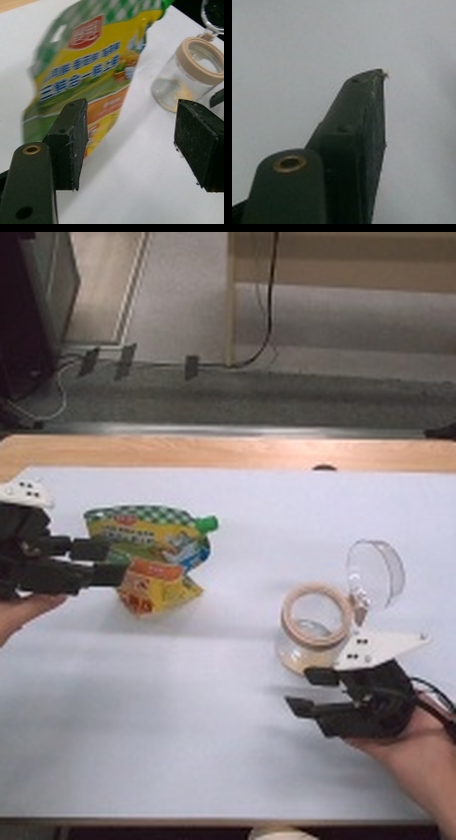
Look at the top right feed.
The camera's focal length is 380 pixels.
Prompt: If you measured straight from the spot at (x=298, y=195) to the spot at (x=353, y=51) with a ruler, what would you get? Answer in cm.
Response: 12.0 cm

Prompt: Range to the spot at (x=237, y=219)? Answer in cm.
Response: 7.3 cm

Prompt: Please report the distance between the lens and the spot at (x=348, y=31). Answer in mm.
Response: 183 mm

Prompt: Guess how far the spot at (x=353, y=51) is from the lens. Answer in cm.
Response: 17.7 cm

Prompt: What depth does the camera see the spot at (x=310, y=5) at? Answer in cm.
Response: 20.0 cm

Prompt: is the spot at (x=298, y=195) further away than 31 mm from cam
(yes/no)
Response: yes

